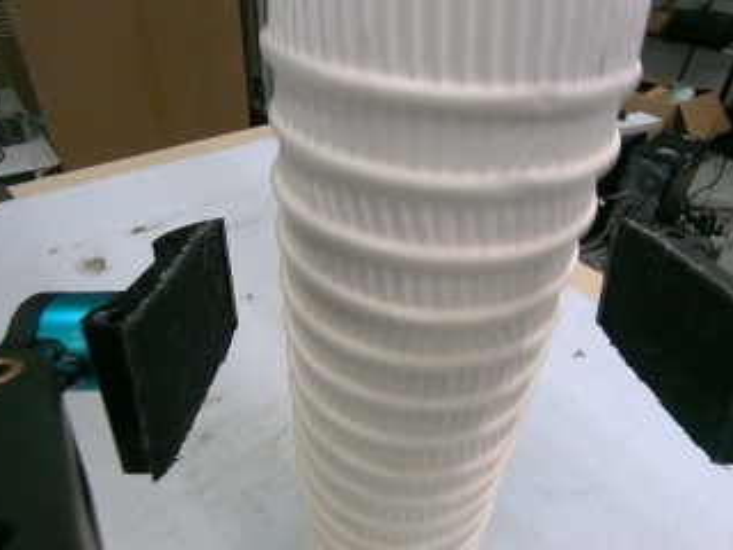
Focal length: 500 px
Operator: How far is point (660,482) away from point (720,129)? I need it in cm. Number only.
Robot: 259.4
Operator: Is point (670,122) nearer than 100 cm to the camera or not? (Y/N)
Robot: N
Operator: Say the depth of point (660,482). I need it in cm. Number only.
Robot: 31.5
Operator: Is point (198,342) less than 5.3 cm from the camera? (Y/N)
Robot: N
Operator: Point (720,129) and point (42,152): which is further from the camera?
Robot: point (720,129)
